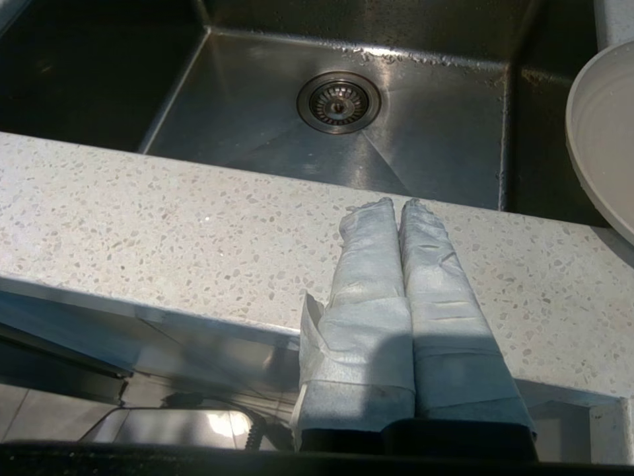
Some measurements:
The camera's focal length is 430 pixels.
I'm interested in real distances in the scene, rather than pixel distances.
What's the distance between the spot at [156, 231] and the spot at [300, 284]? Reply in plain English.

The spot at [156, 231] and the spot at [300, 284] are 97 millimeters apart.

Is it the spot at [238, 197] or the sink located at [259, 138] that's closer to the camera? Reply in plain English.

Of the two, the spot at [238, 197] and the sink located at [259, 138], the one nearest the camera is the spot at [238, 197].

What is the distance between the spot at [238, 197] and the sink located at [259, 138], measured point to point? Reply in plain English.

The Euclidean distance from the spot at [238, 197] to the sink located at [259, 138] measures 324 millimeters.

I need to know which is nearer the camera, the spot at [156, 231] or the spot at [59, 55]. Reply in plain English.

In this photo, of the spot at [156, 231] and the spot at [59, 55], the one closer to the camera is the spot at [156, 231].

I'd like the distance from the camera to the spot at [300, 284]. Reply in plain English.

From where the picture was taken, the spot at [300, 284] is about 241 millimeters away.

